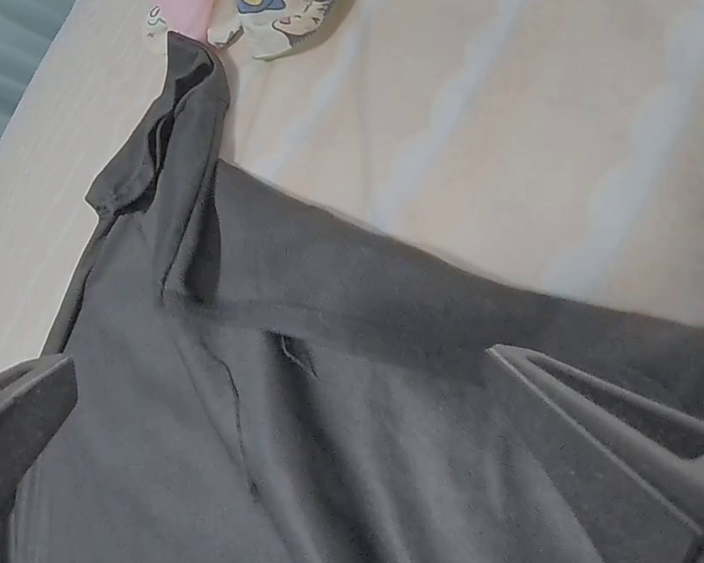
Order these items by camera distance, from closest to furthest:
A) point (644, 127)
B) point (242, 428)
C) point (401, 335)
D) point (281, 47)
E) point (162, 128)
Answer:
point (644, 127), point (401, 335), point (242, 428), point (281, 47), point (162, 128)

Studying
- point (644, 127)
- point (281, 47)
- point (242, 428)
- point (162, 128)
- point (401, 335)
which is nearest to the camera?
point (644, 127)

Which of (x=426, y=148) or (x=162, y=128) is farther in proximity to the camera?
(x=162, y=128)

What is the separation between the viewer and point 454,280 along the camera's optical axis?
0.522ft

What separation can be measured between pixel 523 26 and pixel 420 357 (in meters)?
0.132

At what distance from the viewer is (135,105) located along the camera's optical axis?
36.8 cm

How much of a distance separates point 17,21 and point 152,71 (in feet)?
4.174

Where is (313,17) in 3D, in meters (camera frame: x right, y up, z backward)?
(-0.017, 0.137, -0.208)

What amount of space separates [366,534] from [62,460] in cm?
26.7

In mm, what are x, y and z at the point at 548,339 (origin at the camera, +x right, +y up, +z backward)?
(59, -19, -137)

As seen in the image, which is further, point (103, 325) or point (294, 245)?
point (103, 325)

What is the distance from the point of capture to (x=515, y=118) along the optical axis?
15.6cm

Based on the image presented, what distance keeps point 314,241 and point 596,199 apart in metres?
0.112

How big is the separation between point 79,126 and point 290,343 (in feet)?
1.556

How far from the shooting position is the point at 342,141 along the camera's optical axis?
0.204 m

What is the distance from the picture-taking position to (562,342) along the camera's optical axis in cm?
13.3

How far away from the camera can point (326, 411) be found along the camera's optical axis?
17.9 centimetres

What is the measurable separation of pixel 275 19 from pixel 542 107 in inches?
5.94

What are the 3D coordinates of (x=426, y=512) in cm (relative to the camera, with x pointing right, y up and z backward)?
(2.6, -7.7, -15.0)

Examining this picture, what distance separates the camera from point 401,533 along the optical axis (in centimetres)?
15.3

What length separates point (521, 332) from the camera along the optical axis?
142 mm

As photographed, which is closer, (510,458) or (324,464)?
(510,458)

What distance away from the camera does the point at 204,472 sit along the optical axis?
214 mm
